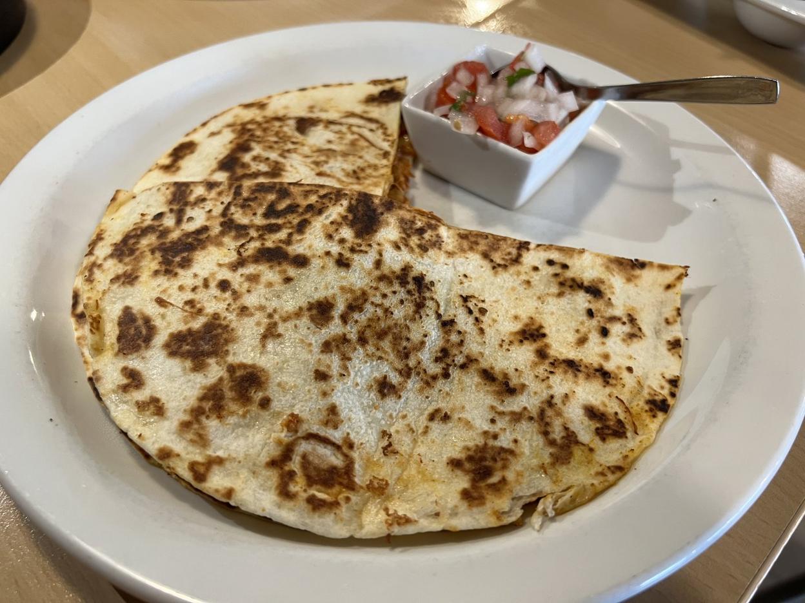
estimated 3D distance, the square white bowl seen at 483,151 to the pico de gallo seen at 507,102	23 millimeters
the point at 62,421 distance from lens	238 millimeters
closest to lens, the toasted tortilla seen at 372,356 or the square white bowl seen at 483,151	the toasted tortilla
